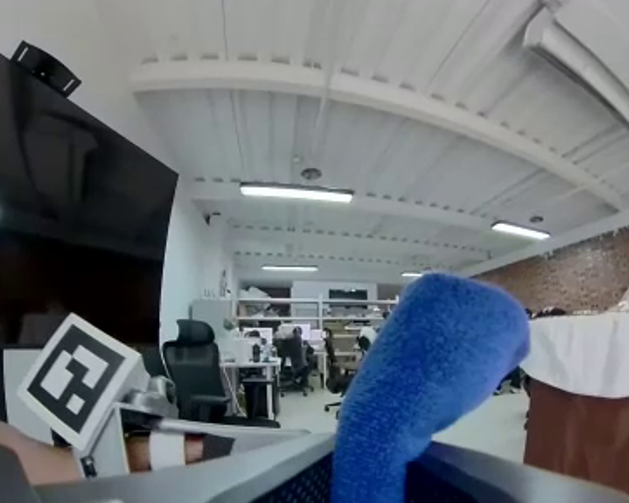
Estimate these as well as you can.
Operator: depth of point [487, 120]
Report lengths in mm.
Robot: 1911 millimetres.
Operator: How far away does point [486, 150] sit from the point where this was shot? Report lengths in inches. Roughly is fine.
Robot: 88 inches.
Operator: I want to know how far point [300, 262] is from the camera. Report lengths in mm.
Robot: 4680 millimetres.
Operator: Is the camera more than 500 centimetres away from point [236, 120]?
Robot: No.
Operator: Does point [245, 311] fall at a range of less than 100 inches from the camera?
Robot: No.
